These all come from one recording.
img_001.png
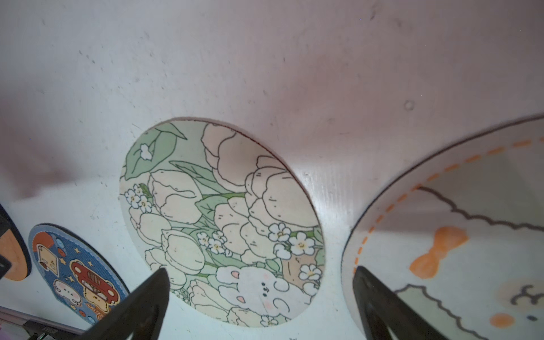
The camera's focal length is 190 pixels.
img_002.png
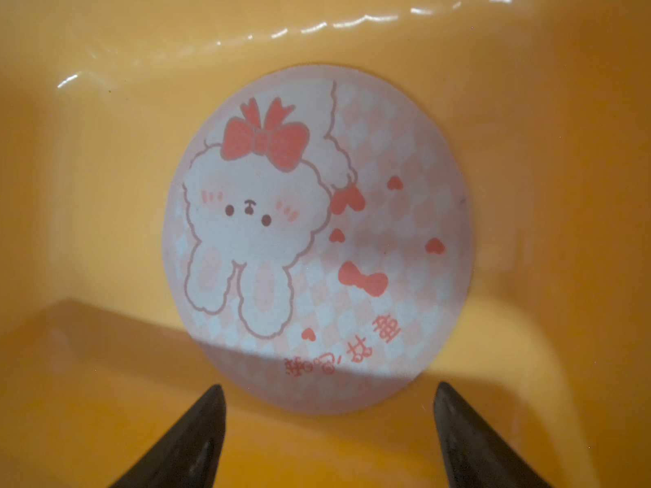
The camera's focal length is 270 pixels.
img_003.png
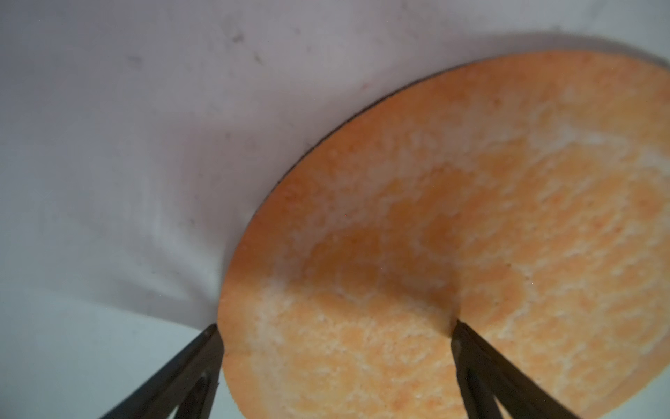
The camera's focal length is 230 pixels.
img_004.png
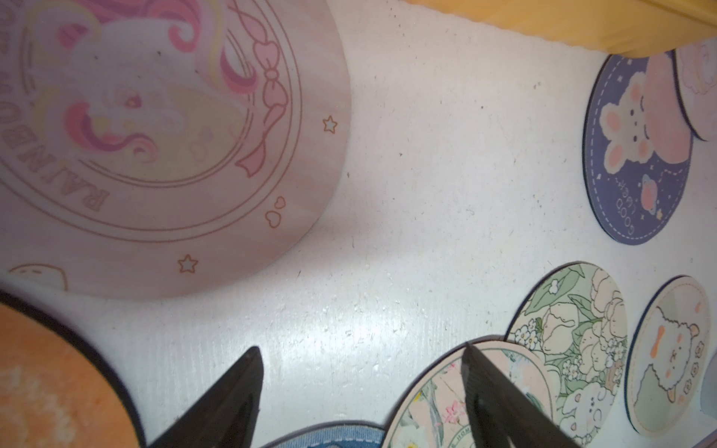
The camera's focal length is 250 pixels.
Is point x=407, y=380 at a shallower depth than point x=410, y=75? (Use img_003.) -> No.
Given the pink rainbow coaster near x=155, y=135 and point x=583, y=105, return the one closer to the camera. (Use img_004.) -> The pink rainbow coaster near x=155, y=135.
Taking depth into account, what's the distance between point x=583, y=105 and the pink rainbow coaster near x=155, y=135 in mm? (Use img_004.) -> 296 mm.
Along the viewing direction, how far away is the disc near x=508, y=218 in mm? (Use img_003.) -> 80 mm.
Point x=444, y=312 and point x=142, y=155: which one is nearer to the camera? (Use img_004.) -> Point x=142, y=155.
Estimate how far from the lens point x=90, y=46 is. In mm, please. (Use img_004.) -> 101 mm.
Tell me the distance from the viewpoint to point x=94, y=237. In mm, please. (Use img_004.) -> 106 mm.
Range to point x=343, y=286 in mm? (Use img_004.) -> 147 mm.
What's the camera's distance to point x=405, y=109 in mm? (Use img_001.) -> 90 mm.
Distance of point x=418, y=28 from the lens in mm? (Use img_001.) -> 80 mm.
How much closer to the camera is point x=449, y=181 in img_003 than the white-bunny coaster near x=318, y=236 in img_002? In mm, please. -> 71 mm.
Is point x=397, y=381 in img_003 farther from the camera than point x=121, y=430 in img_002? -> No.
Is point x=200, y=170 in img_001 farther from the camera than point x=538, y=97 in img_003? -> Yes.
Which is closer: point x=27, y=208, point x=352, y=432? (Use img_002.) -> Point x=352, y=432.
